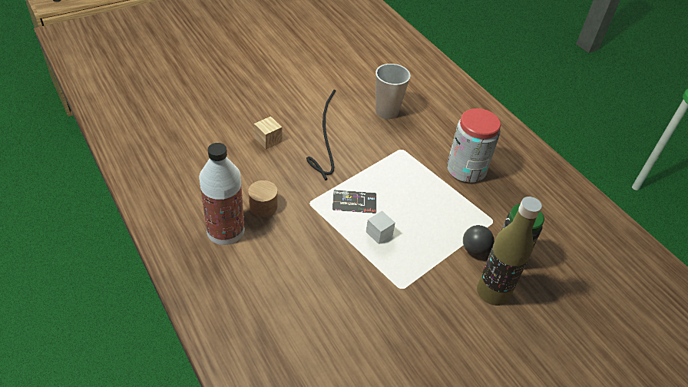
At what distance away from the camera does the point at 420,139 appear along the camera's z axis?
1369mm

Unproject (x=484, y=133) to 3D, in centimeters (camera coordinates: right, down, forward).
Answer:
(26.6, -11.3, 119.0)

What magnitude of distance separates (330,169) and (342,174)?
2.9cm

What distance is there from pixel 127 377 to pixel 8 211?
79.8 cm

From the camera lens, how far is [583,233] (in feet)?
3.99

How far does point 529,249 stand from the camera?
0.99m

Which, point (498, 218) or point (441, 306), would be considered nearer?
point (441, 306)

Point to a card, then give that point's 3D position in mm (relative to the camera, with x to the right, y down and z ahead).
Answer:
(354,201), at (20, 16, 1229)

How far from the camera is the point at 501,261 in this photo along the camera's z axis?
3.303 ft

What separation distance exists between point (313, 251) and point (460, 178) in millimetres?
352

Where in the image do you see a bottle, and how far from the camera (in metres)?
(222, 197), 1.043 metres

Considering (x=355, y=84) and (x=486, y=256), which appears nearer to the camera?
(x=486, y=256)

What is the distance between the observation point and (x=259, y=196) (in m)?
1.16

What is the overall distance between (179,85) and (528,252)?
2.868ft

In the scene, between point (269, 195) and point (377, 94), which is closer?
point (269, 195)

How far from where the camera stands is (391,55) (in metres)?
1.58

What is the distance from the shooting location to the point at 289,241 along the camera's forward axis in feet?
3.78

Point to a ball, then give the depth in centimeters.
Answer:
(478,240), 112.0 centimeters

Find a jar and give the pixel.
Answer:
(474, 145)

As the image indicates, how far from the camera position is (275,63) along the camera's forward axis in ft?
4.99

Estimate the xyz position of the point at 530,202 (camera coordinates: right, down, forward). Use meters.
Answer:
(0.281, 0.013, 0.942)
